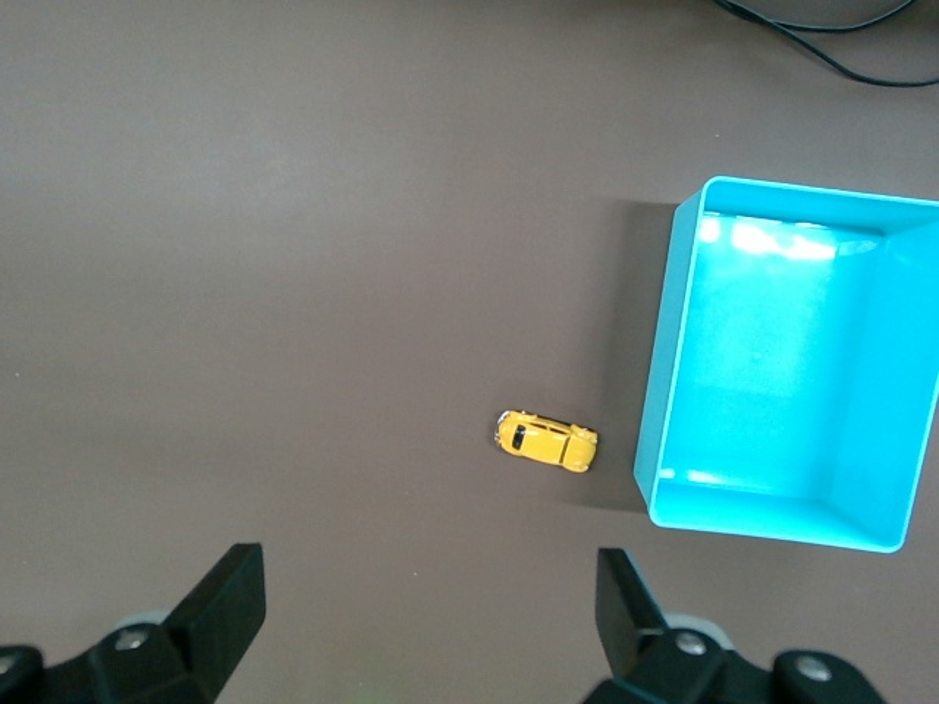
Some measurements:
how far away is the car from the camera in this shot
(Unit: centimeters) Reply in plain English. Close to 59.5 cm.
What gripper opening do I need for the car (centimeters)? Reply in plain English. 4.6 cm wide.
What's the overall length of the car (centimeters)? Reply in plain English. 11.0 cm or so.
